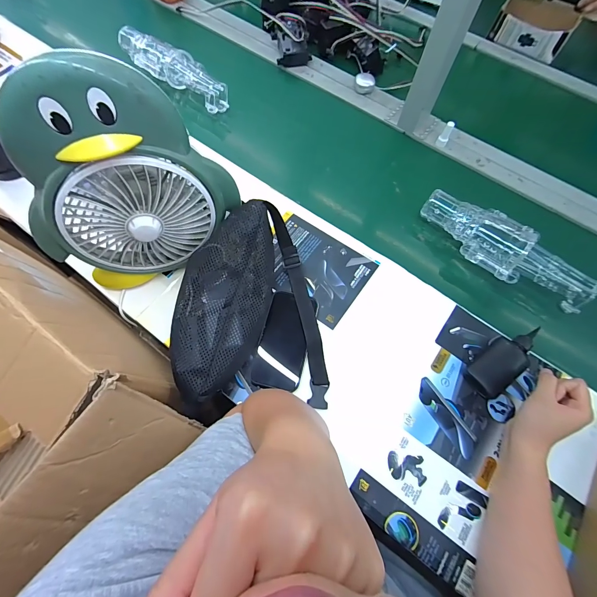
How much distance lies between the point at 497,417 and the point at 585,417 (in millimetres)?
97

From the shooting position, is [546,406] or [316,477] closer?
[316,477]

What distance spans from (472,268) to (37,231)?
2.177 feet

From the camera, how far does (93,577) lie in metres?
0.169

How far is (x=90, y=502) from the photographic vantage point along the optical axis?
27.8 cm

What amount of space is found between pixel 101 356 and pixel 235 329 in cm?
16.2

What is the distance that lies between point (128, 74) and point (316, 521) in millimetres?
392

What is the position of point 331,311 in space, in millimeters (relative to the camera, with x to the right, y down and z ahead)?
(54, 21, 503)

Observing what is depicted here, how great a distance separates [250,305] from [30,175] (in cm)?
28.0

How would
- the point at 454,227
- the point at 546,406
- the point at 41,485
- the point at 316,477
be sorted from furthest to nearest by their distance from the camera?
the point at 454,227 → the point at 546,406 → the point at 41,485 → the point at 316,477

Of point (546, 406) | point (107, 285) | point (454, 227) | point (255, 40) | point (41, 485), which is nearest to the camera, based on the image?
point (41, 485)

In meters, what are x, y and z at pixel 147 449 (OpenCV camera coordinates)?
(-0.148, 0.148, 0.304)

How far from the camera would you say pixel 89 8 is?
41.73 inches

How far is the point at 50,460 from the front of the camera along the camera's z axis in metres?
0.247

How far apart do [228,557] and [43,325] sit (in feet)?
0.933

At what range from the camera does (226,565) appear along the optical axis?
0.112 meters

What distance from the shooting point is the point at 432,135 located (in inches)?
26.57

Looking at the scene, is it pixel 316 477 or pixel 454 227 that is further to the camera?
pixel 454 227

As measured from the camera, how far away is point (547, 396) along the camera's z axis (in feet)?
1.294

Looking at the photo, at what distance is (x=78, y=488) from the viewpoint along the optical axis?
0.881 feet

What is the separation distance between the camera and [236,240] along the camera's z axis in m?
0.434

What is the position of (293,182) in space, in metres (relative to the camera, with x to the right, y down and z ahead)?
(-0.017, -0.389, 1.039)

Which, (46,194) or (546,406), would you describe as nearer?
(46,194)
